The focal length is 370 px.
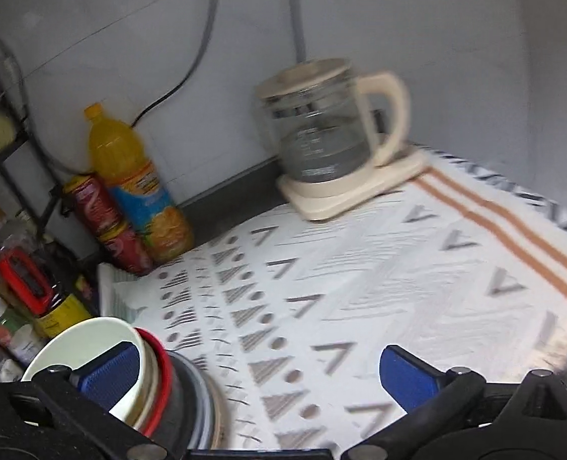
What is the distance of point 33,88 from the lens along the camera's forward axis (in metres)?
0.46

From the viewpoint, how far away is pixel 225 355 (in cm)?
40.1

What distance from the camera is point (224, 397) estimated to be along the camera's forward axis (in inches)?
13.97

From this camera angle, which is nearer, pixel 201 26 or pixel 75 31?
pixel 75 31

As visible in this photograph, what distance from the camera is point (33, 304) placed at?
412 mm

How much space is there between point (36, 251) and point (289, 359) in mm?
354

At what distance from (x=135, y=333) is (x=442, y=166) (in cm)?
50.3

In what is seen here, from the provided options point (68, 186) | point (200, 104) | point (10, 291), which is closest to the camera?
point (10, 291)

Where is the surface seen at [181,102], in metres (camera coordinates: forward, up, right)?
(0.577, 0.212, -0.165)

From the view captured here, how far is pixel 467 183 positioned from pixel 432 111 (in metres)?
0.34

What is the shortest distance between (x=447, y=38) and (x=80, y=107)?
0.75 meters

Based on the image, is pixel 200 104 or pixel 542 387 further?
pixel 200 104

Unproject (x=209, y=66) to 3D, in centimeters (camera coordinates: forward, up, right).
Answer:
(56.6, 27.1, -11.7)

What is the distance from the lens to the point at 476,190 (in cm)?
48.5

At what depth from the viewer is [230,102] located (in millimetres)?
607

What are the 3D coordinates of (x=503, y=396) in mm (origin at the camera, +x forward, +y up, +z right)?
(76, -41, 57)

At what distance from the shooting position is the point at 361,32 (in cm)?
63.0

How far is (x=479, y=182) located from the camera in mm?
495

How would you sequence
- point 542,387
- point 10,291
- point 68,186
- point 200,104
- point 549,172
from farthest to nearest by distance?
point 549,172, point 200,104, point 68,186, point 10,291, point 542,387

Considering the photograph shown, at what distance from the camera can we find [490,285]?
35.8cm

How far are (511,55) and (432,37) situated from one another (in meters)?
0.31

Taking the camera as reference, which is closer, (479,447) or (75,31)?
(479,447)

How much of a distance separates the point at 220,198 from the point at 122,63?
0.29 metres
